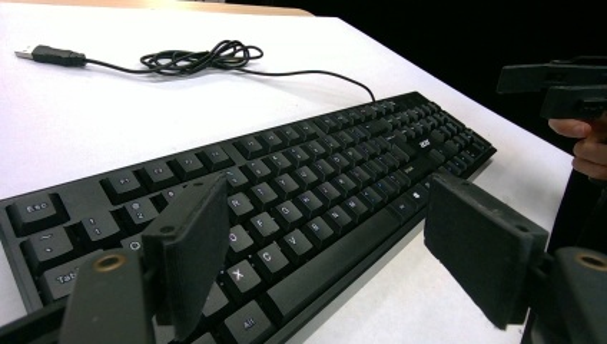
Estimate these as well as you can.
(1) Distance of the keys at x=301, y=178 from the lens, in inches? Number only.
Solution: 8.5
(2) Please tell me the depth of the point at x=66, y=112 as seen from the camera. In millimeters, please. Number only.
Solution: 220
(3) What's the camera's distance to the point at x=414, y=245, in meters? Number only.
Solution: 0.233
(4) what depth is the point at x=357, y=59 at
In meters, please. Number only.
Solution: 0.497
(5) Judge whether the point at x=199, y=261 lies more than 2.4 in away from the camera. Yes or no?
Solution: Yes.
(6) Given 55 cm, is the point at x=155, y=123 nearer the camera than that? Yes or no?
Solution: Yes.
